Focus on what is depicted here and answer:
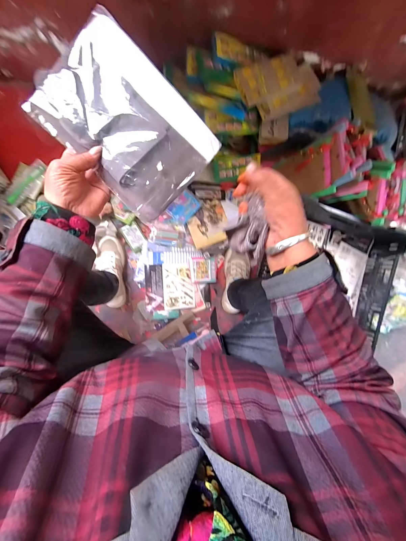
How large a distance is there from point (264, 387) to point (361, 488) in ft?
0.355

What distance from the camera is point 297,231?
272 millimetres

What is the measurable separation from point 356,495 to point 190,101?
85.3 cm

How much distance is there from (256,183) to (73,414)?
12.47 inches

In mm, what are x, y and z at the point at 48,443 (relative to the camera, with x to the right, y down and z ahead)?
(-118, 132, 166)

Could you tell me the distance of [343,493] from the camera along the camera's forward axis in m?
0.168

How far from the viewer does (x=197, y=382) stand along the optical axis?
25.9 cm

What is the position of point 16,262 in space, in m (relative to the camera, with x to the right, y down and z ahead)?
(-0.215, -0.009, 0.251)

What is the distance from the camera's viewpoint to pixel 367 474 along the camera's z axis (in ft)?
0.581

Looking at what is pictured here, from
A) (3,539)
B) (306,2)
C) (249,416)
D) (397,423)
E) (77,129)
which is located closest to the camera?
(3,539)

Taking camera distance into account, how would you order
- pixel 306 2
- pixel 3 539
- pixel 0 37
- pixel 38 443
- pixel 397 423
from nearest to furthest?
1. pixel 3 539
2. pixel 38 443
3. pixel 397 423
4. pixel 306 2
5. pixel 0 37

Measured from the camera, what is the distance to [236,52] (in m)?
0.589

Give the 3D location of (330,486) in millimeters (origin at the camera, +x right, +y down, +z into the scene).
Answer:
(101, 171, 173)

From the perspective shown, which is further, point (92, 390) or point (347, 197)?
point (347, 197)

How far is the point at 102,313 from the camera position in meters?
0.757

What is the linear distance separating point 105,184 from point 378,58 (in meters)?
0.958

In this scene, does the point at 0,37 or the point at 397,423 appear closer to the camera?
the point at 397,423

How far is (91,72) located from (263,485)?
0.445 meters

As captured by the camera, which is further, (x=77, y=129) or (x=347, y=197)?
(x=347, y=197)

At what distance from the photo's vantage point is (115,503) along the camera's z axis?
14.2 centimetres

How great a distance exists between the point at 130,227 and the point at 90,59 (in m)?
0.493

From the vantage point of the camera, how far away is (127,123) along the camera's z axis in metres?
0.289

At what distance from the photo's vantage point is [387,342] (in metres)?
0.872
